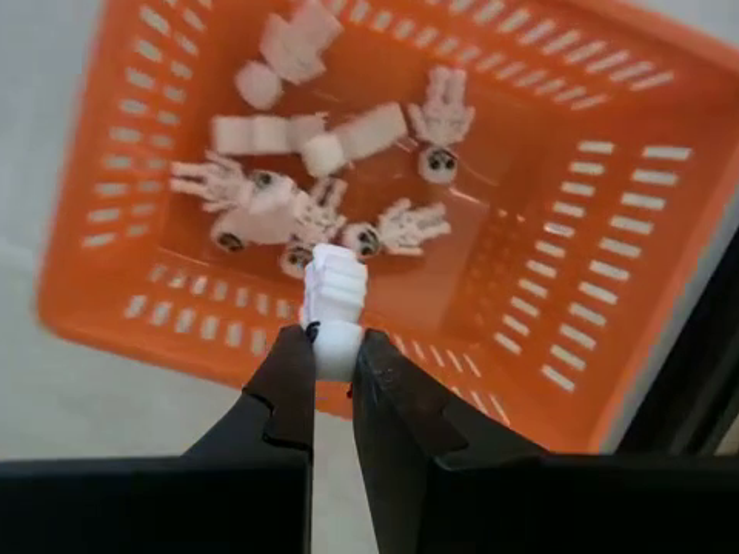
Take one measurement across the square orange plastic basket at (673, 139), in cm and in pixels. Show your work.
Physical size: about 15.2 cm
Edges: (79, 124), (704, 248)
Size in pixels = sqrt((704 - 79)^2 + (248 - 124)^2) = 637 px
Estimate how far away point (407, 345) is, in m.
0.172
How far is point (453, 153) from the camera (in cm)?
16.6
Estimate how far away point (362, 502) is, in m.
0.206
